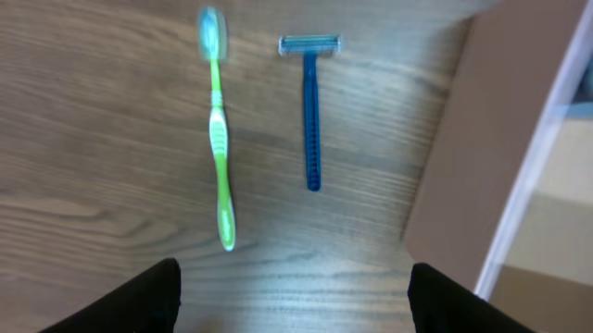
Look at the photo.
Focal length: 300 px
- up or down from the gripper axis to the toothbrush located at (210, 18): up
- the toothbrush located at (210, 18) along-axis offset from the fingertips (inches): 6.8
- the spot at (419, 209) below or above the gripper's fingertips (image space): above
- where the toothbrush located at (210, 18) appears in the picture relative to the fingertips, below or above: above
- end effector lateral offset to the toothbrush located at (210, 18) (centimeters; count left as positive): 6.3
